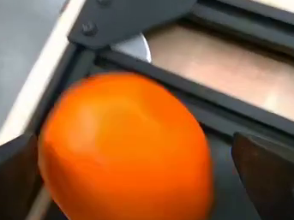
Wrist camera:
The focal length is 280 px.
Prompt: Is it the black frame rail @ column 211, row 1 or the point at column 167, row 188 that's closer to the camera?
Response: point at column 167, row 188

Prompt: Please compare the point at column 32, row 86 and the point at column 206, row 115 and say which is nearer to the camera.
Response: point at column 206, row 115

Prompt: Checking: how far is the point at column 46, row 5 from the black frame rail @ column 211, row 1, in centimeters? A rough figure will do. Leave out the unit.
Response: 114

Prompt: So how far away from us is the point at column 39, row 187 in this picture, in centimeters? A rough figure will do. Leave out the unit.
Response: 17

